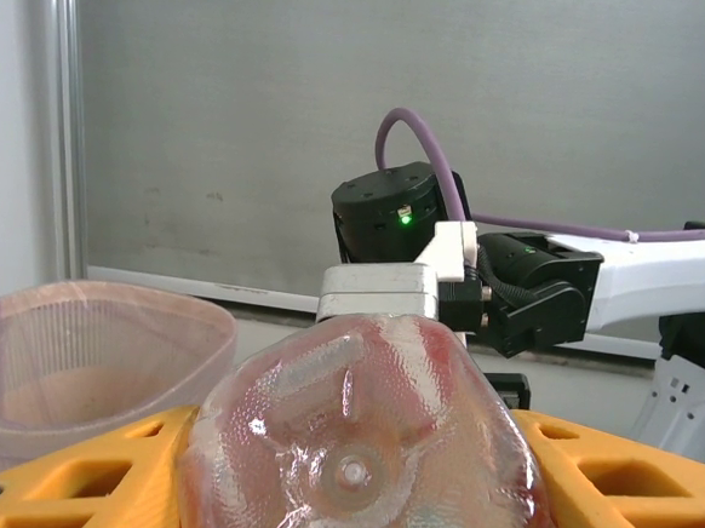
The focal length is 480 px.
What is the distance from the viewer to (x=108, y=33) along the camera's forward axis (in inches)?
28.32

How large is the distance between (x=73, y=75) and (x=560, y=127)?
2.422 feet

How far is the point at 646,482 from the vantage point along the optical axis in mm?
71

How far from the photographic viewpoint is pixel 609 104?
2.259 feet

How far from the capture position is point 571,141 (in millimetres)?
708

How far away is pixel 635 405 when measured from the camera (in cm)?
83.2

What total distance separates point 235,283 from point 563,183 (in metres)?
0.559

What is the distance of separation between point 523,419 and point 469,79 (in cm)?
69.8

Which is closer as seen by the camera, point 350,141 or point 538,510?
point 538,510

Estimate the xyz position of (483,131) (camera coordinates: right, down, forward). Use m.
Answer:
(0.198, -0.200, 0.717)

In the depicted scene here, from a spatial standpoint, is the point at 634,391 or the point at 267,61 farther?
the point at 634,391

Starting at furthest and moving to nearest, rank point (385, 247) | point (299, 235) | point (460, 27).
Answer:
point (299, 235)
point (460, 27)
point (385, 247)

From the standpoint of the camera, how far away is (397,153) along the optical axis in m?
0.736

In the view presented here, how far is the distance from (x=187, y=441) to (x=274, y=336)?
80.7 centimetres

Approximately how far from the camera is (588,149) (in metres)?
0.709

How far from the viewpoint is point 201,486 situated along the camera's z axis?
7.2 cm

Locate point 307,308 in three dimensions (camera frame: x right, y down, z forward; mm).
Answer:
(-78, 76, 823)
